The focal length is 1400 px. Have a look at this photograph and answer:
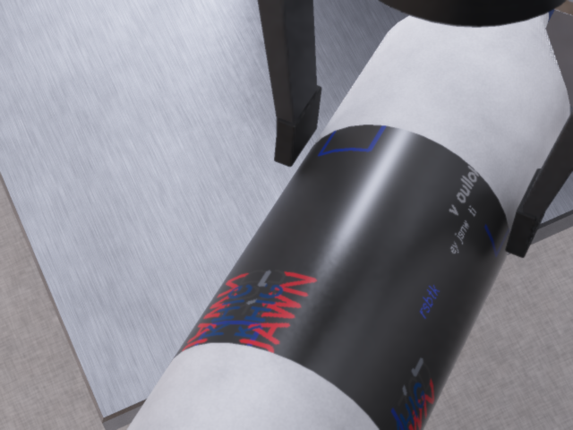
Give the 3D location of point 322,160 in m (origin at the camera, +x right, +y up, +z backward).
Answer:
(0.014, 0.020, -0.520)

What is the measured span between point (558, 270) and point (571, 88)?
663mm

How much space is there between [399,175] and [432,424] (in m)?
0.937

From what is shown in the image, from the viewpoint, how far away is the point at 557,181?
487mm

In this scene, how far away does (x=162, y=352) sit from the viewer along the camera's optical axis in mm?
787

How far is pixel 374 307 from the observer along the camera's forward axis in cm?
46.6

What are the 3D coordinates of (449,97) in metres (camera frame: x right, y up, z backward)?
(0.062, 0.045, -0.532)

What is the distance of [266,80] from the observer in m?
0.850

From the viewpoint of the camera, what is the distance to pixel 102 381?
781 mm

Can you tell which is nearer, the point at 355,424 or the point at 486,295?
the point at 355,424

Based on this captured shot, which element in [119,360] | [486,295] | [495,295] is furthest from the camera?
[495,295]

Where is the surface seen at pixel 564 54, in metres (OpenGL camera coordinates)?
(0.160, 0.092, -0.803)

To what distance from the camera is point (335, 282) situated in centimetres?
46.8

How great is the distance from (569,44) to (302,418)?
1.382 ft

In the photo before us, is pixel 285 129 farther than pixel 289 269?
Yes

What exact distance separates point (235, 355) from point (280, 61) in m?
0.117

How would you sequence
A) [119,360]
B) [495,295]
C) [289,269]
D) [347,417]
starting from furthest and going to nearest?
[495,295], [119,360], [289,269], [347,417]

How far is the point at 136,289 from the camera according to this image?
2.626 feet

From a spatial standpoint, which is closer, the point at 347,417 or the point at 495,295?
the point at 347,417

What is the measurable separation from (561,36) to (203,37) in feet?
0.718

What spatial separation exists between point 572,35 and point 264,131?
0.189m

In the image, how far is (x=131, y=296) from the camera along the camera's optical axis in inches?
31.45

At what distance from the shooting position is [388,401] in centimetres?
45.5
